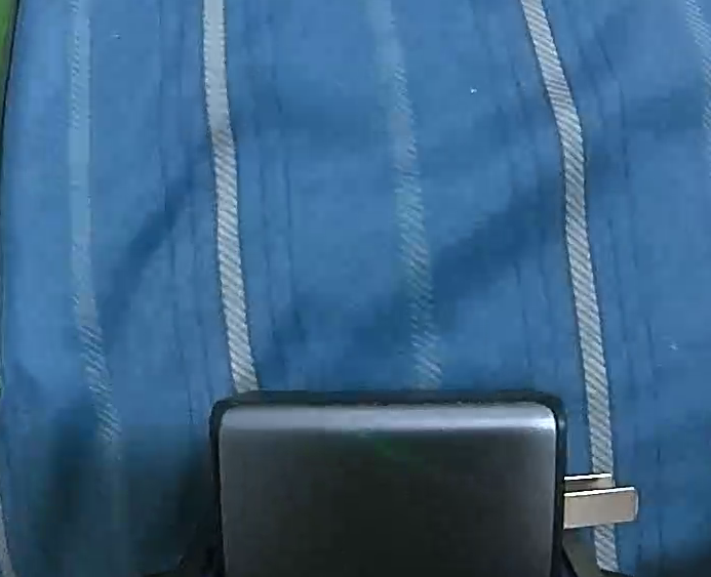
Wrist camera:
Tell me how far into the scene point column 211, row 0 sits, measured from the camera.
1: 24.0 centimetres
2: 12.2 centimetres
2
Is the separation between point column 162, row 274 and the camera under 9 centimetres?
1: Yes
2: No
2
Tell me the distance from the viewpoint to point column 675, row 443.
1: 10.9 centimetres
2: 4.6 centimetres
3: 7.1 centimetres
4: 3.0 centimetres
1
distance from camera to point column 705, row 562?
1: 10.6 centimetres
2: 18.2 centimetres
1
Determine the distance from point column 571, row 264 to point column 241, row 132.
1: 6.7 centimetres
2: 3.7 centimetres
1
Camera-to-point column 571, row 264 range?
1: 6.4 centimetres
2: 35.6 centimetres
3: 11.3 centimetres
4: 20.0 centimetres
3
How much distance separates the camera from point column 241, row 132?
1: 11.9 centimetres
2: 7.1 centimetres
1
